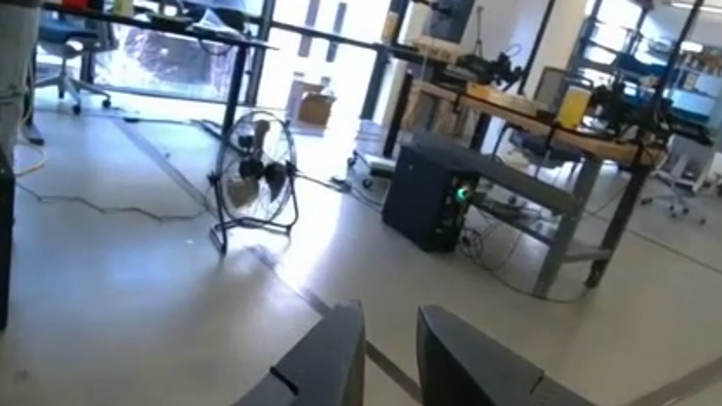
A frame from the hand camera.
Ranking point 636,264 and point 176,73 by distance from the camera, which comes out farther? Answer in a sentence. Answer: The more distant is point 176,73.
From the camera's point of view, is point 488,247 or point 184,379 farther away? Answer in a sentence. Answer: It would be point 488,247.
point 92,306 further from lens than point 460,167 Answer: No
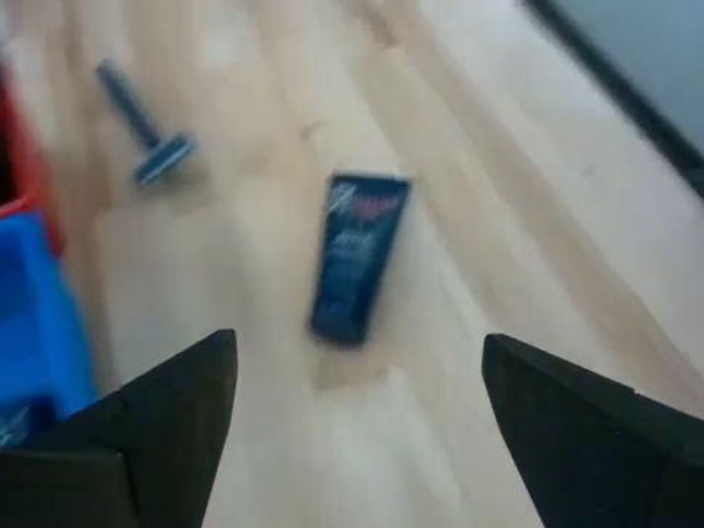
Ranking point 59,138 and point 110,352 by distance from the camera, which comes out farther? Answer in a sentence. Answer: The more distant is point 59,138.
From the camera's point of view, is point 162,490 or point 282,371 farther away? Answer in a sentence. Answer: It would be point 282,371.
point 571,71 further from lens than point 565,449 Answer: Yes
